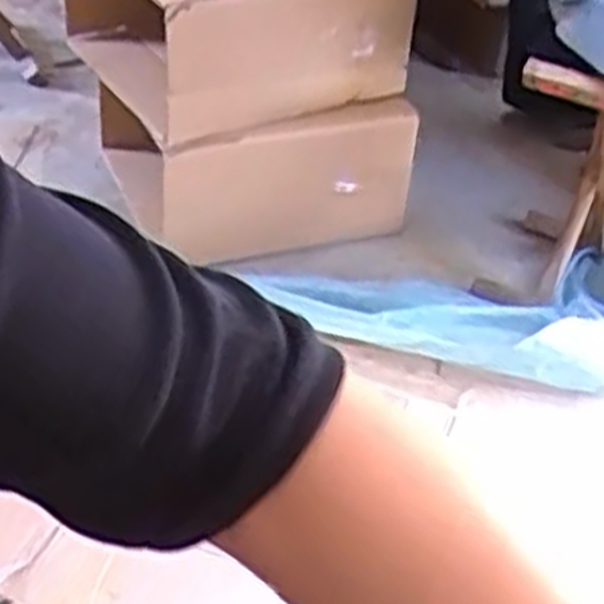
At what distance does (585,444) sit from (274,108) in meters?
0.57

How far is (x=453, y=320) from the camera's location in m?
1.32

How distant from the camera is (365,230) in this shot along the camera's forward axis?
1513 mm

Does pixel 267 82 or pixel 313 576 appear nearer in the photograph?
pixel 313 576

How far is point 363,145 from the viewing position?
4.621ft

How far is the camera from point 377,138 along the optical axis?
1.41 metres

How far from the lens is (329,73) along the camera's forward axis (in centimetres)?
134.9

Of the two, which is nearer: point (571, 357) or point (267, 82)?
point (571, 357)

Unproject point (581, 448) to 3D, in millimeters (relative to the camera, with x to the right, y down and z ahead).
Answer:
(336, 176, 1281)

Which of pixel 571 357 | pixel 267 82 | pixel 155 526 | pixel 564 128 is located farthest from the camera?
pixel 564 128

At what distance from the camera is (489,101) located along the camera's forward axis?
2039 mm

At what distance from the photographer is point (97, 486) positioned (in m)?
0.33

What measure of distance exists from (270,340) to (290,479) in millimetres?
43

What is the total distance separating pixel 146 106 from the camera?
1.38 metres

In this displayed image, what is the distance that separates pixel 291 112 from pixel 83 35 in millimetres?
345

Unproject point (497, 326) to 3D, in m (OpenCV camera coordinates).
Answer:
(0.241, 0.030, 1.312)

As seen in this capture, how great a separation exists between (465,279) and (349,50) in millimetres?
357

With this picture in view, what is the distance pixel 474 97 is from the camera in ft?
6.85

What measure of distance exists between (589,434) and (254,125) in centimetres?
57.0

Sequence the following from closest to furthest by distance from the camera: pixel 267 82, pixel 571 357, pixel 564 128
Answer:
pixel 571 357, pixel 267 82, pixel 564 128

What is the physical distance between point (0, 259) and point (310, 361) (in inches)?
4.14

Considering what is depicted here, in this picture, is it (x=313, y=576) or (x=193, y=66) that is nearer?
(x=313, y=576)

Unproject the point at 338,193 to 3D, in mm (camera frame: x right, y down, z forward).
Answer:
(50, -148, 1446)
